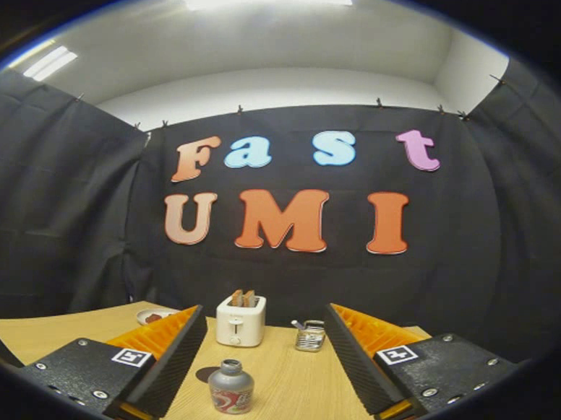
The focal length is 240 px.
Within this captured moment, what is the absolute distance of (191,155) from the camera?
1097 millimetres

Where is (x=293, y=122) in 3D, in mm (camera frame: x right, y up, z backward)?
(68, 467, -1031)

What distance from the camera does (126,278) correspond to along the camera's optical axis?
0.935 meters

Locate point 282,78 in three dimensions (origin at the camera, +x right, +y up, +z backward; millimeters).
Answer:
(41, 1230, -1645)

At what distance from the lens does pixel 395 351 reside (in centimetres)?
6.9

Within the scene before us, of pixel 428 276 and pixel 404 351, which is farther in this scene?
pixel 428 276

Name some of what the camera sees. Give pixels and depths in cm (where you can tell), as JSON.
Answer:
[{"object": "white toaster", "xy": [240, 319], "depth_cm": 59.7}, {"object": "wooden table", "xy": [288, 391]}, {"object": "small clear glass cup", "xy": [310, 335]}, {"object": "dark round coaster", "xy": [207, 374]}, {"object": "small plate", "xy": [155, 315]}]

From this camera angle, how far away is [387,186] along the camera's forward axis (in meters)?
0.890

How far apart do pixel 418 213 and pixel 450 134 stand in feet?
1.652

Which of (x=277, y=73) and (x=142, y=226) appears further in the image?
(x=277, y=73)

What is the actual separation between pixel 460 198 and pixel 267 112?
100.1cm

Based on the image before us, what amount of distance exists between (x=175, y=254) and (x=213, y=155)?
0.570 metres

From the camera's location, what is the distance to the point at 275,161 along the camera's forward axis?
3.286 ft

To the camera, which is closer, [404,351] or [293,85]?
[404,351]

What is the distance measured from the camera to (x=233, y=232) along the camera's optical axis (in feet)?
3.193

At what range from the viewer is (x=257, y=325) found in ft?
1.992

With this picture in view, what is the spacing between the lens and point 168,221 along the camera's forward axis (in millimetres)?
1047

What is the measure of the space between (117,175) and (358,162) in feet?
3.787
